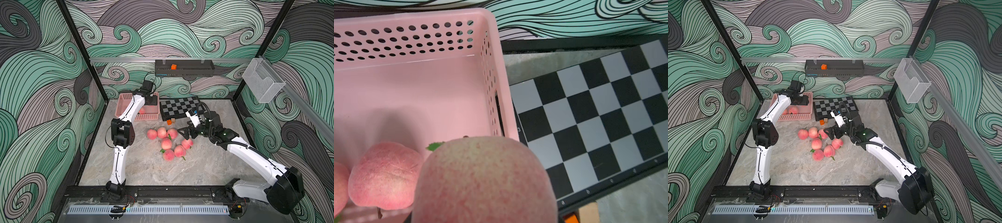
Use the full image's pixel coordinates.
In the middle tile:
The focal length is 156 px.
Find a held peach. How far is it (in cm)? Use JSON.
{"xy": [483, 194], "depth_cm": 6.0}
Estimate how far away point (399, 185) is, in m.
0.170
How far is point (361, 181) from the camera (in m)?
0.162
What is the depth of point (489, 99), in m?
0.231
